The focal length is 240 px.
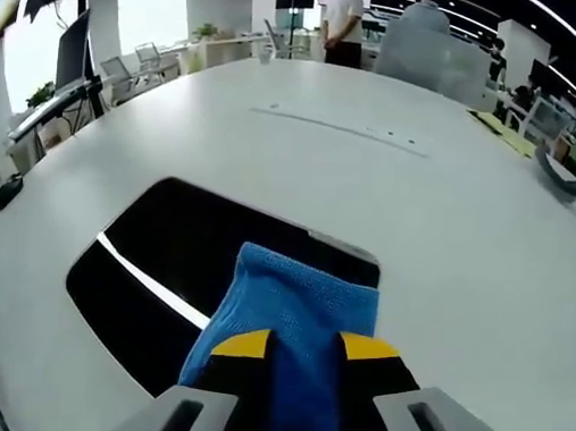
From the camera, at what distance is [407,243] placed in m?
0.181

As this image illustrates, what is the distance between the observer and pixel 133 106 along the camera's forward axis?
474 mm

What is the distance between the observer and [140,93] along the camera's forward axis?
79.59 inches

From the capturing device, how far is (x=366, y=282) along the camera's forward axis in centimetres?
15.0

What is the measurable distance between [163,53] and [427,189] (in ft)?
14.663

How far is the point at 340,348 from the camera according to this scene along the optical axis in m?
0.098

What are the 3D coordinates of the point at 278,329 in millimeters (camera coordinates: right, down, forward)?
(-5, 56, 108)

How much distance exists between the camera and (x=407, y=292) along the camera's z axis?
15.0 cm

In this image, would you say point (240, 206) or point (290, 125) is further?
point (290, 125)

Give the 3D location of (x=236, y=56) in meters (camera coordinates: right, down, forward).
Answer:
(-0.864, -2.679, 3.282)

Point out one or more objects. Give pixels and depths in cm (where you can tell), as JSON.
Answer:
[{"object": "mirror", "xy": [160, 248]}, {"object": "counter", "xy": [393, 175], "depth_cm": 24.9}, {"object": "cleaning cloth", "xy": [290, 312], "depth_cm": 11.3}]

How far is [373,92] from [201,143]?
1.430 feet

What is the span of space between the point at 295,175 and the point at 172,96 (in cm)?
45.3

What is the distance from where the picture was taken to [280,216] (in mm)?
199

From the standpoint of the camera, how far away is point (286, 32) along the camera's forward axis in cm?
289.9

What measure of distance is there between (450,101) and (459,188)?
23.52 inches

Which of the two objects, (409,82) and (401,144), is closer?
(401,144)

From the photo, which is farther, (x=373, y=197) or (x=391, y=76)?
(x=391, y=76)
